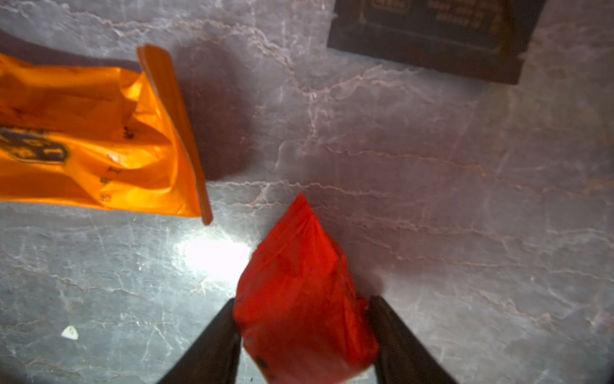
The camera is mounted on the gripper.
Need to know the nearer one: pixel 409,258 or pixel 154,29.
Pixel 154,29.
Need to know the nearer one: pixel 117,41 or pixel 137,300.
Pixel 117,41.
Find the distance between pixel 189,255 and the camera.
0.112 m.
What's the depth to pixel 235,112?
0.099 m.
Less than 0.08 m between the lens and pixel 405,240?
No.
In the actual world, pixel 117,41 is how far from pixel 409,258?
0.166 m.
